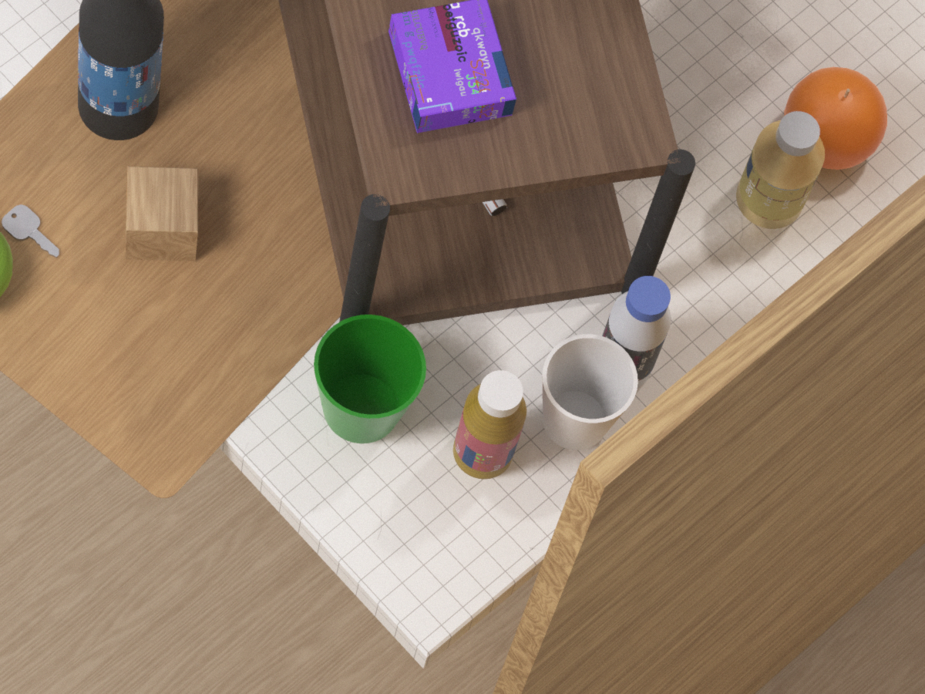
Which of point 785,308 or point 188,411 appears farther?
point 188,411

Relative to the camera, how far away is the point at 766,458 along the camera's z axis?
2.296 metres

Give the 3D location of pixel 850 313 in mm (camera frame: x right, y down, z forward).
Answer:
(235, -20, 2104)

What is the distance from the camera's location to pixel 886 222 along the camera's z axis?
203.6 cm

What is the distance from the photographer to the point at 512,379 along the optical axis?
2.413m

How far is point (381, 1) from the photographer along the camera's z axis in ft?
7.892

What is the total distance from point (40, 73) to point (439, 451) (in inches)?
16.41

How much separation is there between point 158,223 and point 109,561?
89.4 cm

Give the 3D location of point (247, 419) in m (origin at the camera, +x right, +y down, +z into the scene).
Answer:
(-0.154, 0.052, 2.503)

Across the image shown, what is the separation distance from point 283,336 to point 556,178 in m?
0.277

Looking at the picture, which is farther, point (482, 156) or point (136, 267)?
point (136, 267)

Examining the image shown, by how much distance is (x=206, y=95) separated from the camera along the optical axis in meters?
2.602

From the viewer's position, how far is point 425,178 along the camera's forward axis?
235.5cm

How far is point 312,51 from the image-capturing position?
260.6cm

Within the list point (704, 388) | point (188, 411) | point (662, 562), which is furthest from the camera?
point (188, 411)

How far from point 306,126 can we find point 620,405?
32.9 cm

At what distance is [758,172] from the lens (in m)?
2.550
